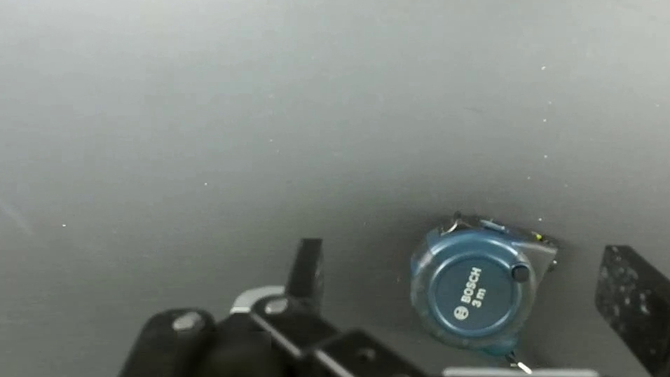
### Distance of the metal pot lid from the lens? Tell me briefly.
I can't spot any metal pot lid.

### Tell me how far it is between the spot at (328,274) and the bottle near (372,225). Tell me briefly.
No bottle in view, so I can't say.

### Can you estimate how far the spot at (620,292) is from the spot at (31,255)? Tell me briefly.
The straight-line distance between the spot at (31,255) and the spot at (620,292) is 311mm.

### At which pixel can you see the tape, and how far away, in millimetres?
(474,291), 230mm

